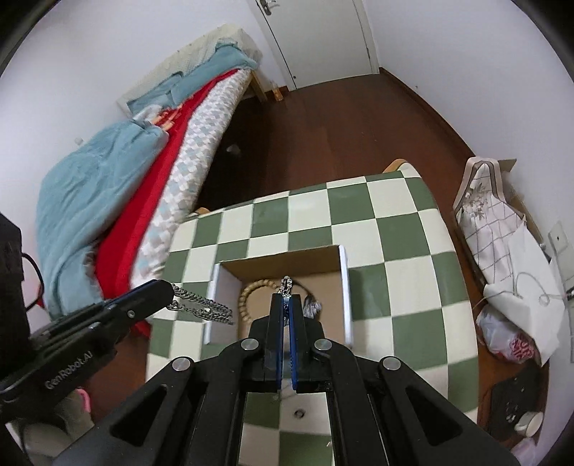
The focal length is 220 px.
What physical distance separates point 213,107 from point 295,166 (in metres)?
0.55

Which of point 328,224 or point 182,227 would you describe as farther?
point 182,227

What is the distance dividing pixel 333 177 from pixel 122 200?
92.1 centimetres

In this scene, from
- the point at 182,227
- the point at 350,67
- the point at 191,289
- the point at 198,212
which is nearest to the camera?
the point at 191,289

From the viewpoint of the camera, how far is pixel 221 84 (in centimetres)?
112.5

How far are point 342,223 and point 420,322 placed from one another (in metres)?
0.20

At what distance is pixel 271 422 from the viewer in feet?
0.77

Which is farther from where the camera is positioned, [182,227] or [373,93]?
[373,93]

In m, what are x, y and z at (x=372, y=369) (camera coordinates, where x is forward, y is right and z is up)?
(0.067, 0.032, -0.046)

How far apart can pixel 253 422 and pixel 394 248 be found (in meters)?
0.33

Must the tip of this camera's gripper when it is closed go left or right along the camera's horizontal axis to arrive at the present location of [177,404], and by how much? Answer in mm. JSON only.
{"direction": "left", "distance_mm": 34}

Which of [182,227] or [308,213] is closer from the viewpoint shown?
[308,213]

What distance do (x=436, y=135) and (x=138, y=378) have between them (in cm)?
213.2

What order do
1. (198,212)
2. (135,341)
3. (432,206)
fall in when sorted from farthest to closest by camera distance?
(135,341) > (198,212) > (432,206)

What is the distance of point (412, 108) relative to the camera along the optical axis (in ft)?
3.74

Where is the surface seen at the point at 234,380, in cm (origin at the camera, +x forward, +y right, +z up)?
(6.0, -1.7, -4.4)

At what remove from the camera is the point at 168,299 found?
138 mm

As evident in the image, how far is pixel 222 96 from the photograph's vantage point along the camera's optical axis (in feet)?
3.28

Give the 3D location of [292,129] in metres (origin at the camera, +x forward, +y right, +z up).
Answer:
(1.387, 0.046, 0.790)

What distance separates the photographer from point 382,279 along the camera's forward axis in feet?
0.95

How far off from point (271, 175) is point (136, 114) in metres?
1.86

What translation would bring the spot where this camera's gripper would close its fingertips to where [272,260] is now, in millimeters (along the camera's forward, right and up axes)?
(170, -19, 13)

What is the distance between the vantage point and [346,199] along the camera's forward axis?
14.86 inches

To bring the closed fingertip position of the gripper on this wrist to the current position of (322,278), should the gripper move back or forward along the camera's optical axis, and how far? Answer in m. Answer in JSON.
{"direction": "forward", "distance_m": 0.192}

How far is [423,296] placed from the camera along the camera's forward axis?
10.03 inches

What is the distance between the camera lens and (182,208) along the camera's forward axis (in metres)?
0.59

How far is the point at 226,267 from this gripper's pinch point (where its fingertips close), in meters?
0.21
